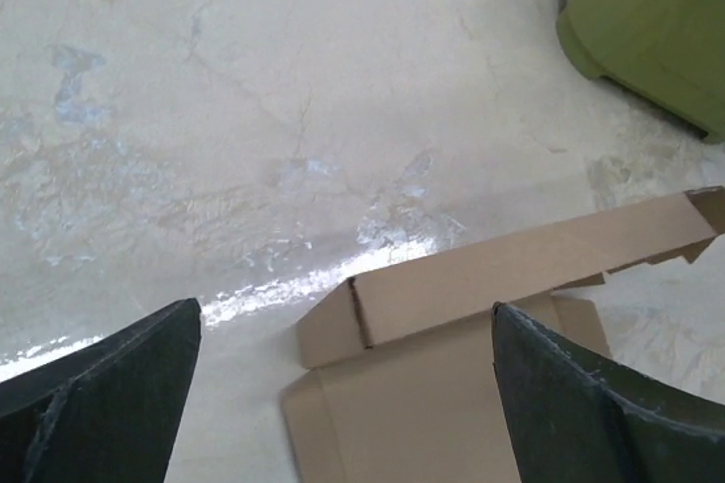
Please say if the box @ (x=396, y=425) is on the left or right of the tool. right
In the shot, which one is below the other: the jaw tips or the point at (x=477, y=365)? the point at (x=477, y=365)
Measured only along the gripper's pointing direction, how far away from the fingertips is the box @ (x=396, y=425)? roughly 0.04 m
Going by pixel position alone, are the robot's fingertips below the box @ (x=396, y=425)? no
